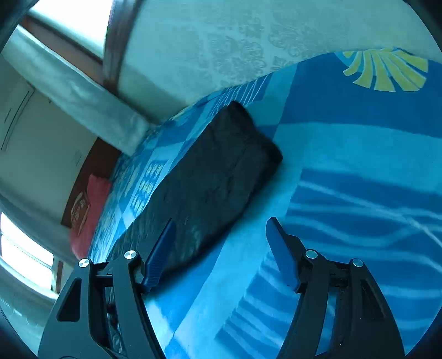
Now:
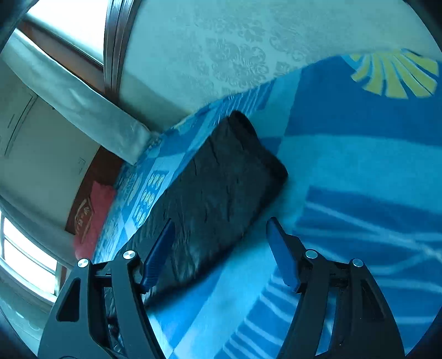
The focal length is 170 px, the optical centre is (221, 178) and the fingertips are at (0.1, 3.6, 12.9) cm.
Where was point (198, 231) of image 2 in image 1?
[199, 211]
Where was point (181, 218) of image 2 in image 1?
[181, 202]
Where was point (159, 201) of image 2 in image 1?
[158, 189]
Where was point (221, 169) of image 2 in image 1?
[220, 153]
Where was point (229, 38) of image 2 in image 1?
[229, 33]
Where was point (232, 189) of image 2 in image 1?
[231, 170]
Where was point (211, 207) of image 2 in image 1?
[211, 189]
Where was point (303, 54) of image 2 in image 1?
[299, 50]
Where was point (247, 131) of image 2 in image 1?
[245, 119]
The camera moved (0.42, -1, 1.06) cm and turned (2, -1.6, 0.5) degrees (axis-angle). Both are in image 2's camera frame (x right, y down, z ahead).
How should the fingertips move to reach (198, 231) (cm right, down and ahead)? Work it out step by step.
Match in image 1: (199, 211)
Lens distortion: too large to triangulate
Depth by eye ≈ 14.4 cm
Right of the camera ≈ -2.0 cm
Down from the camera ≈ 4.7 cm
From the fingertips = (right, down, depth) − fingertips = (-2.0, 4.7, 14.4) − (0.1, 3.6, 12.9) = (-2.1, 1.1, 1.5) cm
Between the fingers? maybe
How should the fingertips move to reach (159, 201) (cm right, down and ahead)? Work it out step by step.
Match in image 1: (158, 189)
Lens distortion: small
Corrected for the turn = (158, 189) rotated by (-2, 1.6, -0.5) degrees = (163, 195)
Disparity in y = 195 − 201 = -6 px, too small to triangulate
Depth by eye ≈ 24.5 cm
Right of the camera ≈ -9.5 cm
Down from the camera ≈ 3.6 cm
From the fingertips = (right, down, depth) − fingertips = (-9.5, 3.6, 24.5) − (0.1, 3.6, 12.9) = (-9.6, 0.0, 11.6) cm
Between the fingers? no
